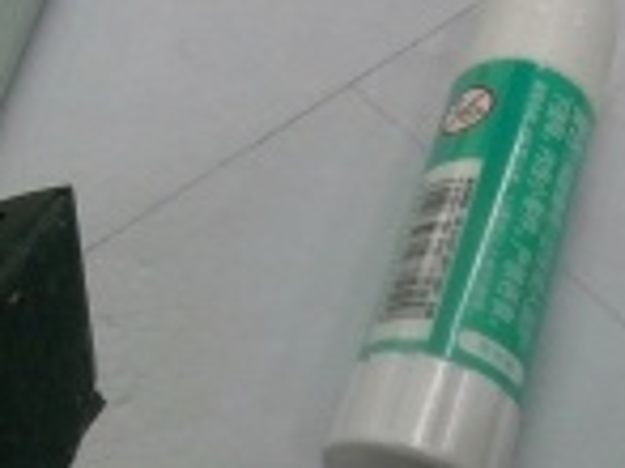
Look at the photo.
Which has the larger distance to the camera, the green-and-white glue stick at (482, 248) or the spot at (40, 397)?
green-and-white glue stick at (482, 248)
What's the distance from my viewpoint to the spot at (397, 180)? (Unit: mm) Just the number.
169
Can you tell how far the spot at (235, 65) is from the camera? (Unit: mm) Just the number.
186
What is the true 3D distance from the green-and-white glue stick at (482, 248) to the spot at (10, 436)? (Unit: mm) Just the number.
71
How far is the spot at (10, 436) from where the picture was taken? (Unit: mm) Just the number.
86
Straight-line distance, the spot at (618, 291) to the spot at (235, 65)? (Unit: mm) Just the number.
85
What is the depth value of the spot at (269, 346)? (Unit: mm) Just the number.
150
